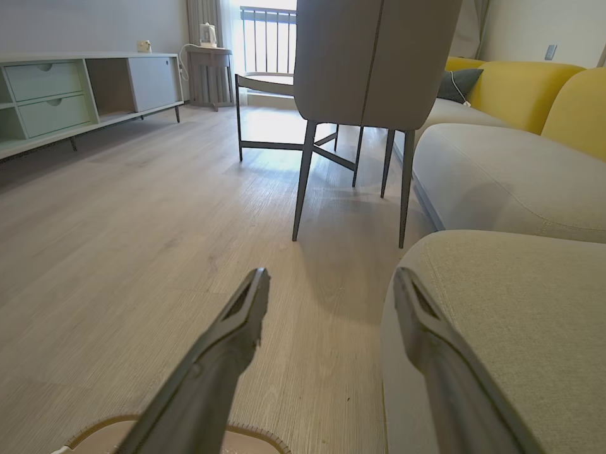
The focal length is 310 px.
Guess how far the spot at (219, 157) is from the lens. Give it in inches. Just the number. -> 77.9
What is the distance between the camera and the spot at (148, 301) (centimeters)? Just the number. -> 85.9
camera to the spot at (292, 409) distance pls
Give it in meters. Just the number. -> 0.589
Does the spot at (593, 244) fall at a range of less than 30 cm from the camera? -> No
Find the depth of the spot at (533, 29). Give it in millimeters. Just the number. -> 2191
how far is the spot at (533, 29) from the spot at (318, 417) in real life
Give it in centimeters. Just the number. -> 302.9
